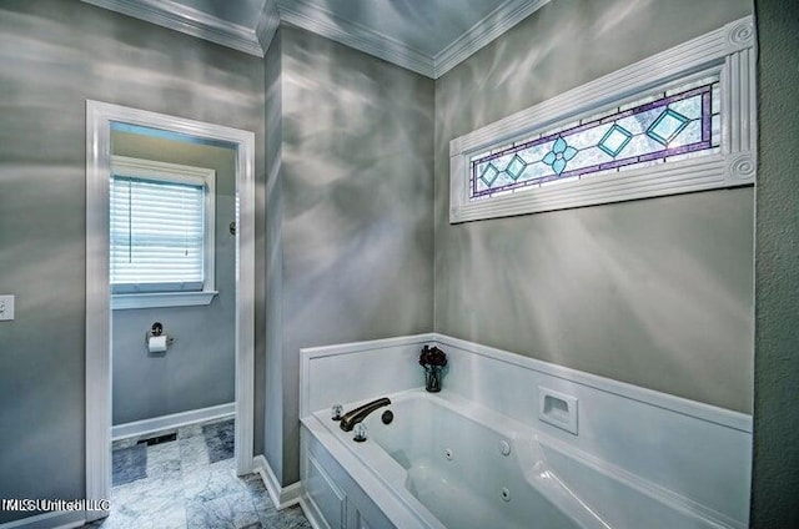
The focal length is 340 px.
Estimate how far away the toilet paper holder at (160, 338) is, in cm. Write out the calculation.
Endpoints: (159, 322), (159, 354)
Real size: about 25.2 cm
Size in pixels = 354 - 322 = 32 px
Depth = focal length * real size / size in pixels = 340 * 25.2 / 32 = 267.8 cm
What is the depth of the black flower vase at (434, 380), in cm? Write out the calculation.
Endpoints: (433, 364), (433, 393)
Real size: about 18.2 cm
Size in pixels = 393 - 364 = 29 px
Depth = focal length * real size / size in pixels = 340 * 18.2 / 29 = 213.4 cm
